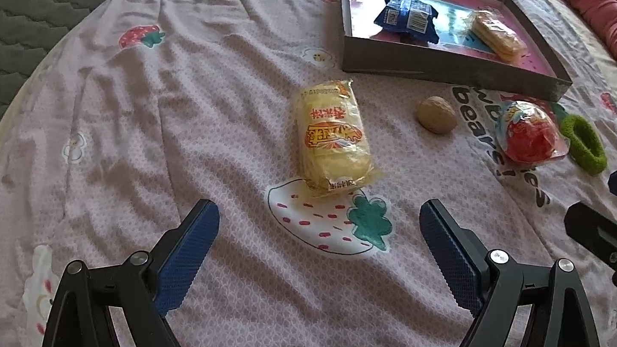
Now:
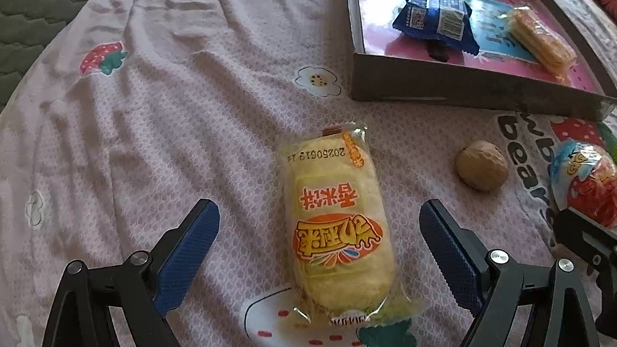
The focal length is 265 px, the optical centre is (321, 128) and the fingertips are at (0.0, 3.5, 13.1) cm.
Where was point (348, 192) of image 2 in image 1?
[339, 111]
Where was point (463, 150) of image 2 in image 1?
[421, 103]
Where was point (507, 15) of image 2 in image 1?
[470, 16]
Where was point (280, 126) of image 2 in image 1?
[293, 83]
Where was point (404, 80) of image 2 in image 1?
[381, 56]
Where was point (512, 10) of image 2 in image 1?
[474, 13]
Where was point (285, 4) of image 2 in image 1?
[292, 5]
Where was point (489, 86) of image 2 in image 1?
[447, 66]
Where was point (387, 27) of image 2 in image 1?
[370, 24]
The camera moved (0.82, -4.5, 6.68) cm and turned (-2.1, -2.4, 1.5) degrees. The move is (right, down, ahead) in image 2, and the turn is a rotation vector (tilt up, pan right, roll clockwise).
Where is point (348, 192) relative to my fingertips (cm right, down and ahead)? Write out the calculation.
Match in image 1: (339, 111)
Lens distortion: small
Corrected for the turn = (339, 111) rotated by (2.1, 2.4, -1.5) degrees = (350, 101)
Parallax in y = 101 - 192 = -91 px
Pixels from centre = 101 - 128 = -27 px
Depth = (focal length * move down - pixels from centre * move ahead) / parallax = (265 * (-4.5) - (-27) * 6.68) / (-91) = (-1192.5 - (-180.36)) / (-91) = -1012.14 / (-91) = 11.1 cm
Right of the camera = (x - centre x) * depth / focal length = (348 - 321) * 11.1 / 265 = 1.1 cm
Down from the camera = (y - centre y) * depth / focal length = (192 - 128) * 11.1 / 265 = 2.7 cm
Offset = (right, down, depth) - fingertips = (1.1, 2.7, 11.1) - (0.0, 3.5, 13.1) = (1.1, -0.8, -2.0) cm
Between the fingers? maybe
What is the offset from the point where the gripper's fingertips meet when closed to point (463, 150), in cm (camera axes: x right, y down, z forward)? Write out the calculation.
Match in image 1: (421, 103)
Lens distortion: too large to triangulate
Depth by eye: about 13.9 cm
Right of the camera: about 8.3 cm
Down from the camera: about 1.3 cm
Offset = (right, down, depth) - fingertips = (8.3, 1.3, 13.9) - (0.0, 3.5, 13.1) = (8.3, -2.2, 0.8) cm
Between the fingers? no
